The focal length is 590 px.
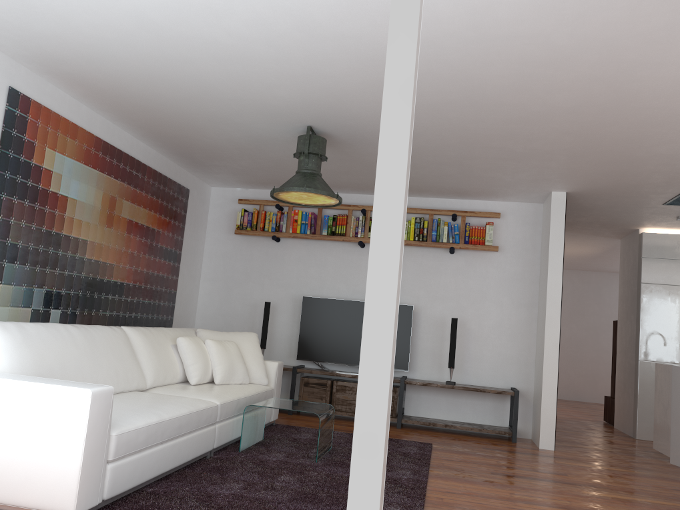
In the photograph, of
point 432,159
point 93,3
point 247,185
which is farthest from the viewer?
point 247,185

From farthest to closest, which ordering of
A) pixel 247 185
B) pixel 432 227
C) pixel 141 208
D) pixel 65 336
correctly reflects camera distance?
pixel 247 185 > pixel 432 227 > pixel 141 208 > pixel 65 336

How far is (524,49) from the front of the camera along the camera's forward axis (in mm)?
3134

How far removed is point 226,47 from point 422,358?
13.6 feet

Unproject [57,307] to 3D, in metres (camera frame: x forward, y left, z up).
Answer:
(4.48, 2.14, -0.40)

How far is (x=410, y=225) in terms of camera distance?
6532mm

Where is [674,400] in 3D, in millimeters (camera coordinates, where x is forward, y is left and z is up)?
(5524, -3121, -1355)

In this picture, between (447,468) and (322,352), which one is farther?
(322,352)

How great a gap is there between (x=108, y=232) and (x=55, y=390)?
108 inches

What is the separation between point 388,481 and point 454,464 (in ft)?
3.30

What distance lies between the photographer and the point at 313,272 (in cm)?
681

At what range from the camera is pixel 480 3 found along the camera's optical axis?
9.01 feet

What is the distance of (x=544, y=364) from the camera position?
5722 millimetres

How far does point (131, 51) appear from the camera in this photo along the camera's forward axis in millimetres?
3609

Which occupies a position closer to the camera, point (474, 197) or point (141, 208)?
point (141, 208)

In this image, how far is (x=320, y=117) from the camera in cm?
443

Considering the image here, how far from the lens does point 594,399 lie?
11.2 m

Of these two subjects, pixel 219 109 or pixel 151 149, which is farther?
pixel 151 149

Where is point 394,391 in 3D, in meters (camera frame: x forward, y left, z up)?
(6.18, -0.56, -1.42)

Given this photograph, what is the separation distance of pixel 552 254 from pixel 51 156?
4532 mm

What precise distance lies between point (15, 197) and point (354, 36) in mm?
2531

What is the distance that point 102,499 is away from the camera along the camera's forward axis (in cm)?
272

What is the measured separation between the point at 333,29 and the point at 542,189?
3.50m
